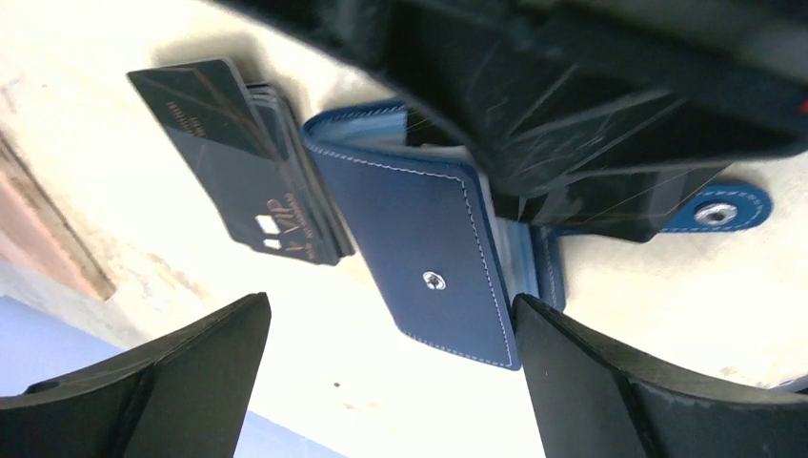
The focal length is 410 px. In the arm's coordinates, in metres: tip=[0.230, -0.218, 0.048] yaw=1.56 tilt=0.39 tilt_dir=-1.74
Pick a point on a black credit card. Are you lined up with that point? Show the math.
Black credit card: pixel (233, 150)
Where the gripper would land: (398, 282)
Error right in the picture ≈ -0.076 m
Error up in the picture ≈ 0.030 m
Picture right, in the arm's axes = (cos(yaw), sin(yaw)) = (cos(1.56), sin(1.56)) = (0.011, 1.000)
Picture up, in the arm's axes = (-sin(yaw), cos(yaw)) = (-1.000, 0.011)
Move = error right × picture right + error up × picture up = -0.076 × (0.011, 1.000) + 0.030 × (-1.000, 0.011) = (-0.031, -0.076) m
Goal = tip + move = (0.230, -0.218) + (-0.031, -0.076) = (0.199, -0.294) m
Distance to move = √((-0.031)² + (-0.076)²) = 0.082 m
Lined up (within 0.02 m)? 0.082 ≥ 0.02, so no
